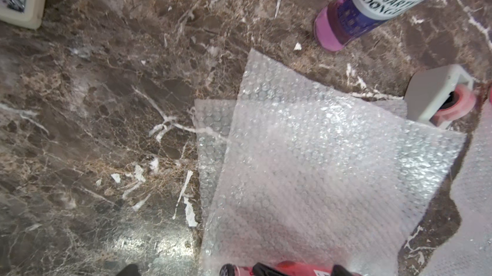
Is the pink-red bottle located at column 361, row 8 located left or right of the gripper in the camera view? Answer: Right.
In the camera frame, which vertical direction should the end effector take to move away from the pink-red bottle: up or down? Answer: Down.
